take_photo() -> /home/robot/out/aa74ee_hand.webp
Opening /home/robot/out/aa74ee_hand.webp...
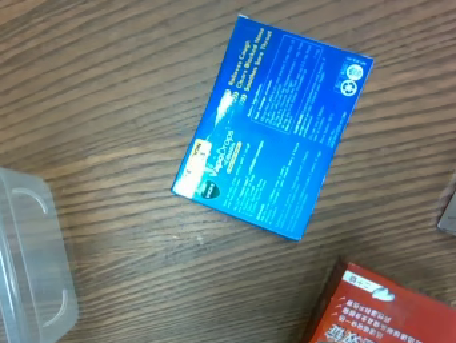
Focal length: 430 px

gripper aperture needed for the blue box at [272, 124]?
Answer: I'd estimate 7.8 cm.
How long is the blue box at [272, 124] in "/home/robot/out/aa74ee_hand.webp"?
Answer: It's about 11.1 cm long.
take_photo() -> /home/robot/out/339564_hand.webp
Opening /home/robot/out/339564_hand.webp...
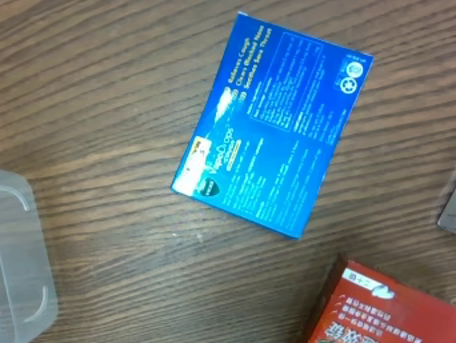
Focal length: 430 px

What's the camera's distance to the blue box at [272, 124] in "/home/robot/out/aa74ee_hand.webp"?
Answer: Somewhere near 25.1 cm.
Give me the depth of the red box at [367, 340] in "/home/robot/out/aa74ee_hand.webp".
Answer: About 24.1 cm from the camera.
